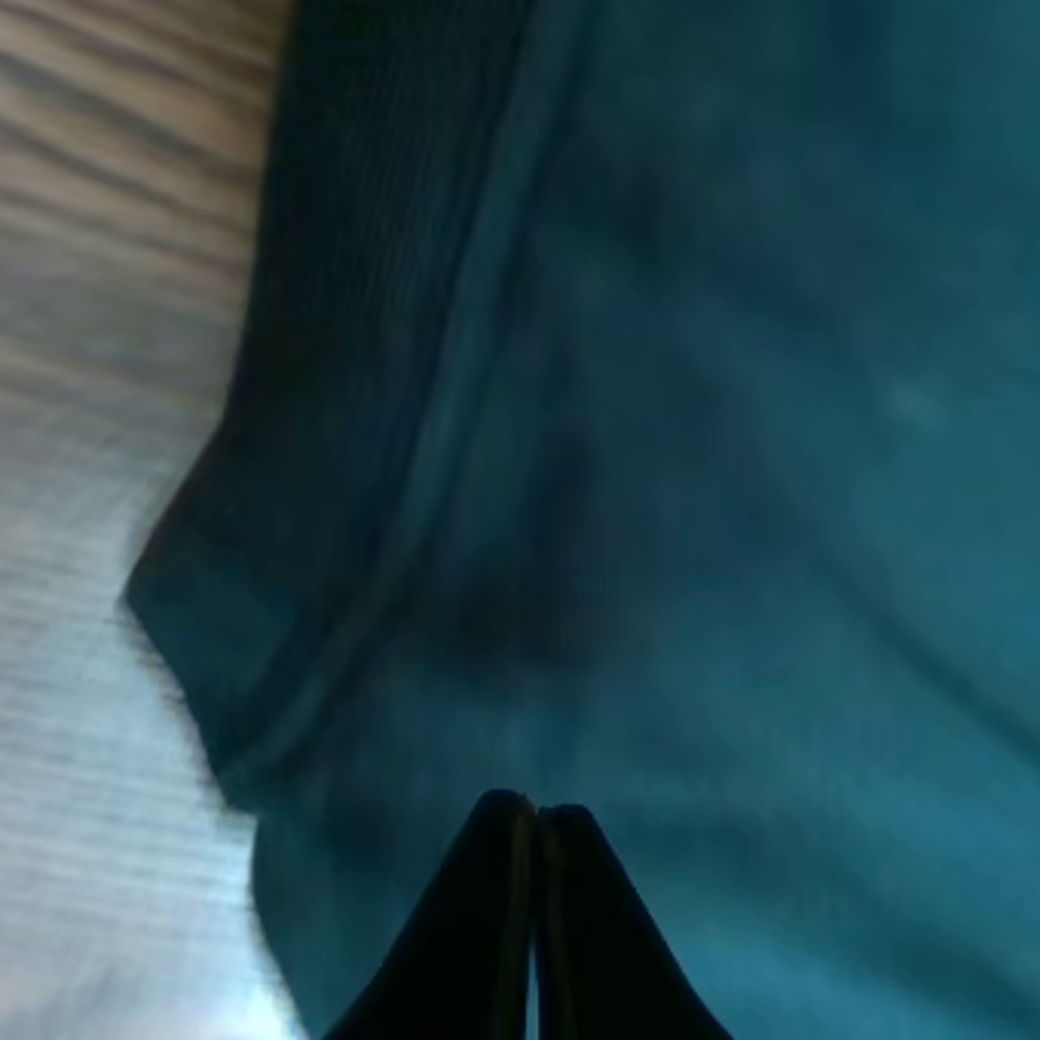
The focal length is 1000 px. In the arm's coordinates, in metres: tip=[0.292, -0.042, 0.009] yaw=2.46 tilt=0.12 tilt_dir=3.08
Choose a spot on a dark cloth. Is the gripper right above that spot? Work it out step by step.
Dark cloth: at (854, 484)
Spot straight below the gripper: (512, 688)
Offset right in the image ≈ 0.038 m
Offset up in the image ≈ 0.026 m
Image right, in the arm's axes = (cos(yaw), sin(yaw)) = (cos(2.46), sin(2.46)) = (-0.777, 0.630)
Image up, in the arm's axes = (-sin(yaw), cos(yaw)) = (-0.630, -0.777)
Move = offset right × image right + offset up × image up = 0.038 × (-0.777, 0.630) + 0.026 × (-0.630, -0.777) = (-0.046, 0.004) m
Goal = tip + move = (0.292, -0.042) + (-0.046, 0.004) = (0.246, -0.038) m
Distance to move = √((-0.046)² + 0.004²) = 0.046 m
Lined up (within 0.02 m)? 0.046 ≥ 0.02, so no
